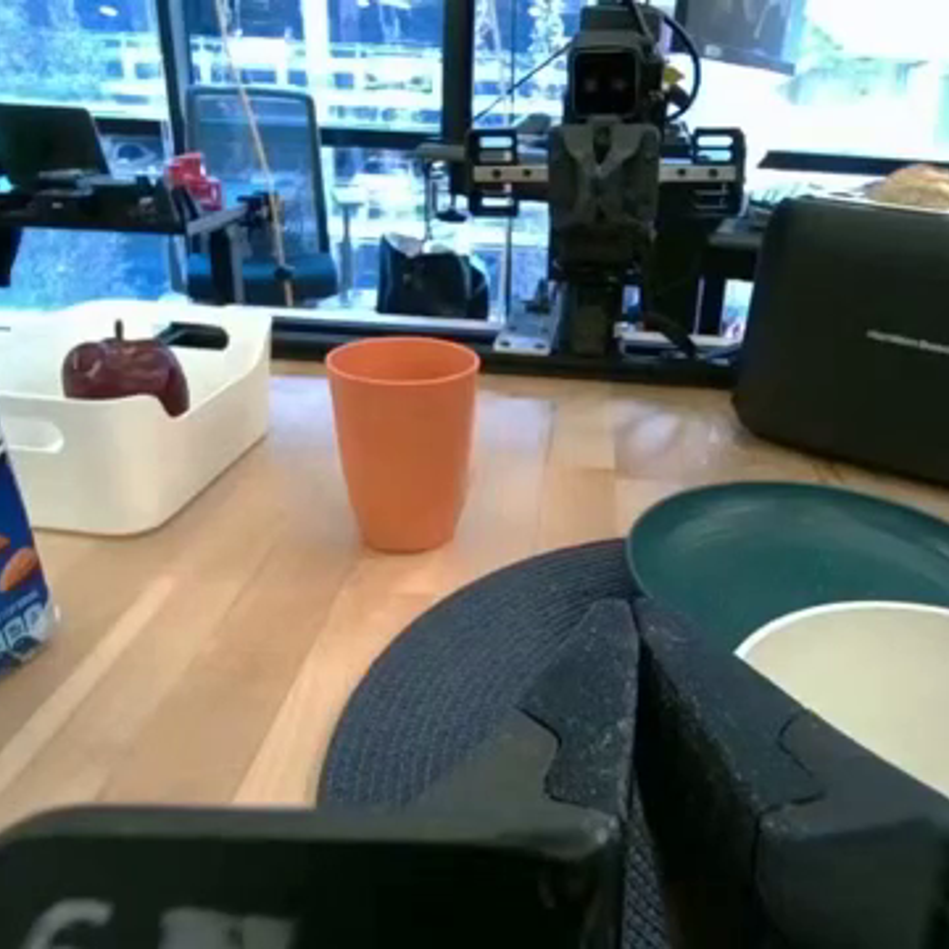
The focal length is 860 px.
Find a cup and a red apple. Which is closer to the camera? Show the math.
Cup: pixel (423, 420), depth ~ 42.7 cm
Red apple: pixel (125, 367), depth ~ 48.6 cm
Compare the depths: 42.7 < 48.6
Answer: cup
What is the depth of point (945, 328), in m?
0.537
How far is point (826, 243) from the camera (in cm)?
56.1
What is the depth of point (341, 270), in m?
3.475
